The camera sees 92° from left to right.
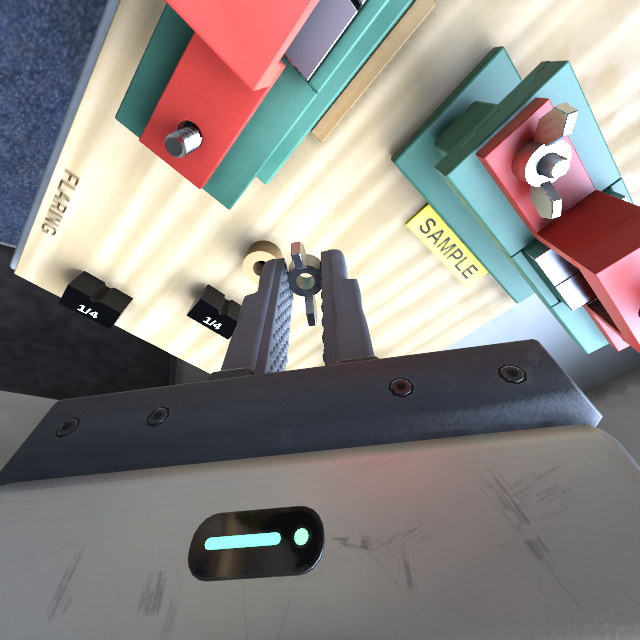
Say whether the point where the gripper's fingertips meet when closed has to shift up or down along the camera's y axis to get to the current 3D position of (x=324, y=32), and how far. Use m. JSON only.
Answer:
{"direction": "up", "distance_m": 0.074}

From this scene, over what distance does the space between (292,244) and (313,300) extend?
1.19 inches

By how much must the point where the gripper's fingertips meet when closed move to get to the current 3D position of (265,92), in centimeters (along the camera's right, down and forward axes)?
(-1.4, -6.2, -3.5)

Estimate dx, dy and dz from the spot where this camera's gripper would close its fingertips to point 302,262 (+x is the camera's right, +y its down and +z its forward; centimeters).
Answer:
(-0.1, 0.0, -2.4)

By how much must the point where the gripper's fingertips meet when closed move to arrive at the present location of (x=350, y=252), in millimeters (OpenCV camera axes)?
(32, -34, 110)

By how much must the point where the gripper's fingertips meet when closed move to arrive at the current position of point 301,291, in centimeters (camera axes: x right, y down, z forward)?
(-0.2, 1.0, -0.5)

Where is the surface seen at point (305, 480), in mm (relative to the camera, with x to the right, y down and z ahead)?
(-2, 25, 48)

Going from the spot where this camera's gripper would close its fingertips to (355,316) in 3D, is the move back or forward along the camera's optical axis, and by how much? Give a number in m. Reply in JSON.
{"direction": "back", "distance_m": 0.051}

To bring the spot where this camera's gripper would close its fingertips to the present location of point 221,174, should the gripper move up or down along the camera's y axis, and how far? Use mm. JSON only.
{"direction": "up", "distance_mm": 43}

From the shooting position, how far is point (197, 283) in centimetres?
27.6

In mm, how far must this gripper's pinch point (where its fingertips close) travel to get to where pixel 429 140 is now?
131

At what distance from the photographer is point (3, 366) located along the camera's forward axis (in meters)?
1.334

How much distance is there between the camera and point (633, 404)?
0.383 m

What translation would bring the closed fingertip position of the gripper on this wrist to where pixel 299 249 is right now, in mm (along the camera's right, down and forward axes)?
(-2, -5, -26)

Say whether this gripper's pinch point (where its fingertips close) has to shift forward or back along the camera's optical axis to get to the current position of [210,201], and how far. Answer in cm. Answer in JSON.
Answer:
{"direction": "forward", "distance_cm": 8.1}

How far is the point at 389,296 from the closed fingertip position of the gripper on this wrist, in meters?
0.156

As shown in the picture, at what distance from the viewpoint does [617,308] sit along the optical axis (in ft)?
0.430

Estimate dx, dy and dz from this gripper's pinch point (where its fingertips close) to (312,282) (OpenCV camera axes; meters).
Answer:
(0.003, 0.005, -0.003)

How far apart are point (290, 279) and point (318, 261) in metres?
0.016

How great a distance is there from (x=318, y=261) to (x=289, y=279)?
16mm
